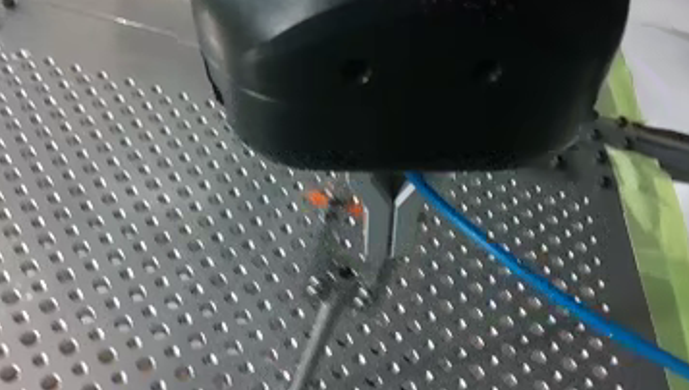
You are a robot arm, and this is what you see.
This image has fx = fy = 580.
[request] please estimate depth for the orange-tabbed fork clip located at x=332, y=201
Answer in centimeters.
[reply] Approximately 40.3 centimetres
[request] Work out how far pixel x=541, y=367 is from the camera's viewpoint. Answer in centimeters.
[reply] Approximately 35.2 centimetres
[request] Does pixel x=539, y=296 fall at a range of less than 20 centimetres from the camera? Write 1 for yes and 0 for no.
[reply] 0
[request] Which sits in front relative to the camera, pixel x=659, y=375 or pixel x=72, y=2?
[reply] Pixel x=659, y=375
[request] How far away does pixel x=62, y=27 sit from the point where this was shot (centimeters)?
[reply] Approximately 46.5 centimetres
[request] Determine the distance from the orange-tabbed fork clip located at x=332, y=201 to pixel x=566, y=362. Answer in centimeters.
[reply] Approximately 18.0 centimetres
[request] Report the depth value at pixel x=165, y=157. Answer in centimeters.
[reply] Approximately 39.9 centimetres
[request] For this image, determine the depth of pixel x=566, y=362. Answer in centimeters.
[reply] Approximately 35.9 centimetres
